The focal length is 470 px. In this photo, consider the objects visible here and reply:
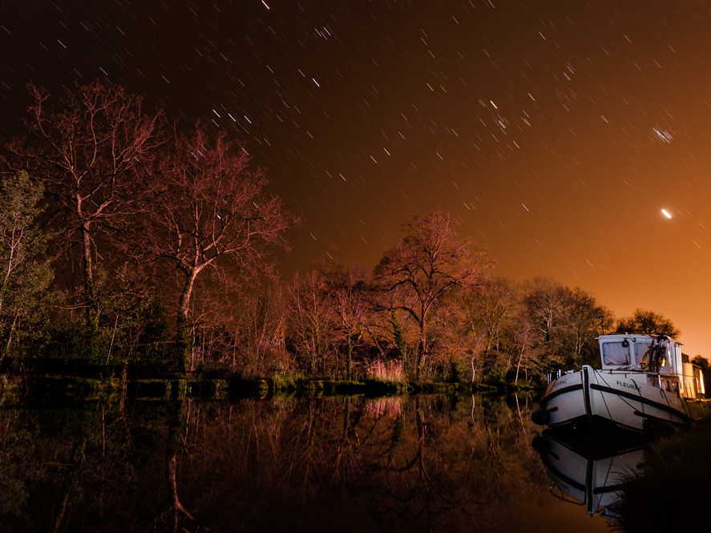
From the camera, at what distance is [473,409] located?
17901 mm

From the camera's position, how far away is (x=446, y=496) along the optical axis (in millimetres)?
5416

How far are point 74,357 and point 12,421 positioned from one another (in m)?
9.04

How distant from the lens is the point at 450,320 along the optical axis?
114 ft

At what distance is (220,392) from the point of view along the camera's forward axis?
2000 centimetres

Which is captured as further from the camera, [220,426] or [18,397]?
[18,397]

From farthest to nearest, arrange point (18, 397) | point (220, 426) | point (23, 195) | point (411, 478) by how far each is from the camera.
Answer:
point (23, 195), point (18, 397), point (220, 426), point (411, 478)

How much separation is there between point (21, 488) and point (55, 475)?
537 millimetres

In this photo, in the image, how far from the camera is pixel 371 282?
3534 cm

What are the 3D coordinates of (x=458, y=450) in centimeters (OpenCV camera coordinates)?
(182, 326, 839)

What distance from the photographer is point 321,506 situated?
4.96 meters

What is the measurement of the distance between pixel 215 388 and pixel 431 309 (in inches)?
726

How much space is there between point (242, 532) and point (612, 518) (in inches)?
152

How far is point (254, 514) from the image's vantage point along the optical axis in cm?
455

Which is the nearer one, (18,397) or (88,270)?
(18,397)

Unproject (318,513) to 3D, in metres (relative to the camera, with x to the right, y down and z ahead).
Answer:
(-0.37, 2.48, 4.76)

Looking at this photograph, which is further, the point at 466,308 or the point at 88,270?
the point at 466,308

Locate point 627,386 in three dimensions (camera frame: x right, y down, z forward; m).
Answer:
(6.70, 2.97, 11.68)

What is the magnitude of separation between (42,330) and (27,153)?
8889 millimetres

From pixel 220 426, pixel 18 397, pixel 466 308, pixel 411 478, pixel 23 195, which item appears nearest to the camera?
pixel 411 478

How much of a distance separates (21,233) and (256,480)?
14.4 metres

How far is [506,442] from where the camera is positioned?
9.83 metres

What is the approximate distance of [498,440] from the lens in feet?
32.9
